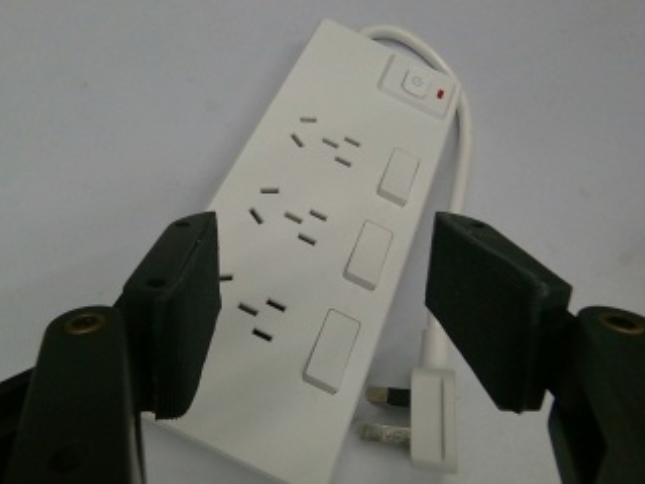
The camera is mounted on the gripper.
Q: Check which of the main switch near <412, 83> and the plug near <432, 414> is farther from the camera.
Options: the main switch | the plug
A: the main switch
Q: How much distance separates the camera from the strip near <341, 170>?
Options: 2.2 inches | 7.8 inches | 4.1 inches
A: 7.8 inches
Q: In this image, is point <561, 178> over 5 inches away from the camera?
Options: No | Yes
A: Yes
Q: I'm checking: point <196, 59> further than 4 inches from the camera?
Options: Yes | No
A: Yes
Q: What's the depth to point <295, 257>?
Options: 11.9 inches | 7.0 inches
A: 7.0 inches
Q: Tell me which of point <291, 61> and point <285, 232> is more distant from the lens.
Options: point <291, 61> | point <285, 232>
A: point <291, 61>
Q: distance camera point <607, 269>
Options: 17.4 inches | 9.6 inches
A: 9.6 inches
